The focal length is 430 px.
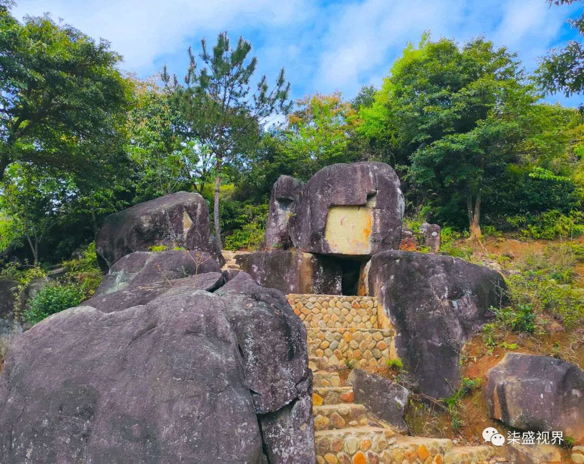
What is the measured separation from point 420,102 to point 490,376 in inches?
474

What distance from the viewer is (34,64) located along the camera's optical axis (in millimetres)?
8789

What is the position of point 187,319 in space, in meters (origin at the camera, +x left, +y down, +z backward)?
(1.01, 0.84, -4.15)

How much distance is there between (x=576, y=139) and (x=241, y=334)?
19.7m

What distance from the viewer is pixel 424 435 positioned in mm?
6926

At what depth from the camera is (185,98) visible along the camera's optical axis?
14.7 metres

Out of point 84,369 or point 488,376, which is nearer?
point 84,369

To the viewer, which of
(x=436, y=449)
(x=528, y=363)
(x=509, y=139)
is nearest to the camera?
(x=436, y=449)

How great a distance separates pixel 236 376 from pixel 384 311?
560 centimetres

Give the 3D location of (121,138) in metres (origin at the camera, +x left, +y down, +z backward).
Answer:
(4.45, -2.46, -11.29)

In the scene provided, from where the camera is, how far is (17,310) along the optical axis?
8.95m

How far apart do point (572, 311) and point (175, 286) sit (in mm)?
7536

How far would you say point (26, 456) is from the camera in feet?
12.1

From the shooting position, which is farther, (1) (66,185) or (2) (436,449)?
(1) (66,185)

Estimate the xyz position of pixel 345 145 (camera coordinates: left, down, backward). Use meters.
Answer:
(-2.36, -3.82, -18.91)

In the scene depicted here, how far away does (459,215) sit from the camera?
58.2 ft

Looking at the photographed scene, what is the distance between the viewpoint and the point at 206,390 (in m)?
3.67

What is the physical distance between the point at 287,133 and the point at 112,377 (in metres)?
17.4

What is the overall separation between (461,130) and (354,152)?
4.54 metres

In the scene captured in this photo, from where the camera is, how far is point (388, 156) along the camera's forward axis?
1877 cm

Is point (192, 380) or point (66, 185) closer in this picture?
point (192, 380)

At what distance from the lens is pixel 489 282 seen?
28.9 ft

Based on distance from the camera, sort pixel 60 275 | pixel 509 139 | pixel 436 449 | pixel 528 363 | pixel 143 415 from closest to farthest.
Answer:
1. pixel 143 415
2. pixel 436 449
3. pixel 528 363
4. pixel 60 275
5. pixel 509 139
